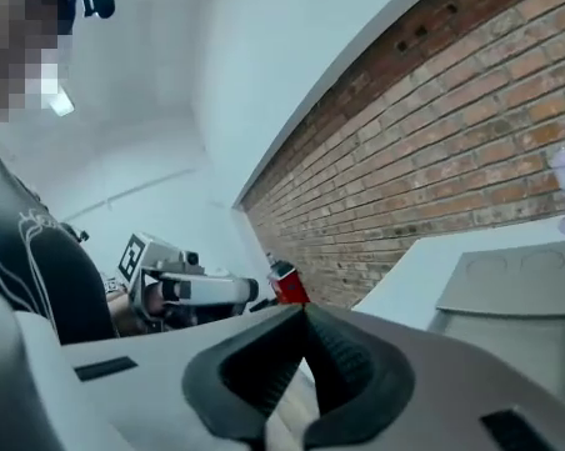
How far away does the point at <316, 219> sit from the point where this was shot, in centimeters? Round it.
Maybe 112 cm.

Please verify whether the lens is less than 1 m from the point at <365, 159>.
Yes.

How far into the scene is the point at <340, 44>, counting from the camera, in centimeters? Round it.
The camera is 39 cm from the point at <340, 44>.

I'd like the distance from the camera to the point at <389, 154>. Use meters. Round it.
Depth: 0.57 m.

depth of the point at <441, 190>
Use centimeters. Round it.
The depth is 46 cm.

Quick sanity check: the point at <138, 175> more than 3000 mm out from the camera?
No.

